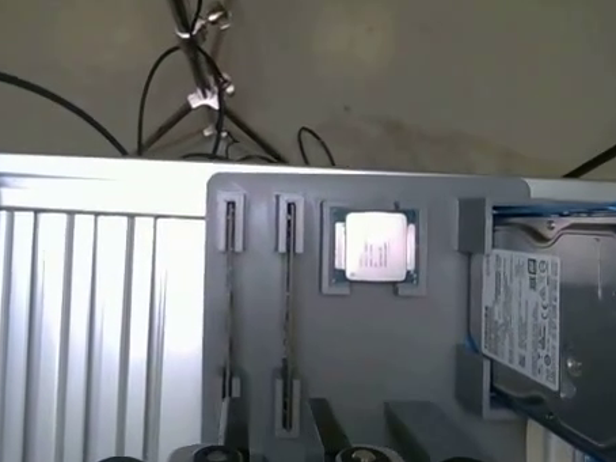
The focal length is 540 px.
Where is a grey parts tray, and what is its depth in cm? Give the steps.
Position in the image: (362, 345)
Edges: (205, 327), (465, 331)
Size in pixels = √((465 - 205)² + (331 - 327)²) = 260 px
Real size ≈ 16.5 cm
Depth = focal length · real size / size in pixels = 540 · 16.5 / 260 = 34.3 cm
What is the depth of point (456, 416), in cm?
33.5
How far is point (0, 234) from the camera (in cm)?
35.0
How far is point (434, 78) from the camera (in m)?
1.198
